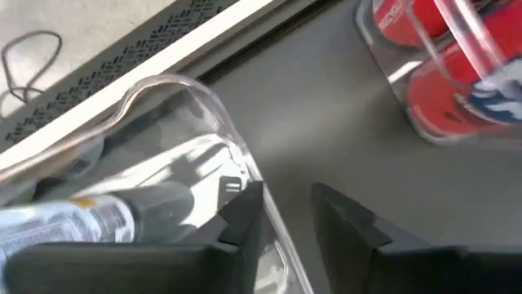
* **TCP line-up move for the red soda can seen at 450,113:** right by 11.1 centimeters, then up by 2.0 centimeters
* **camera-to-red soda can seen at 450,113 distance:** 16.9 centimeters
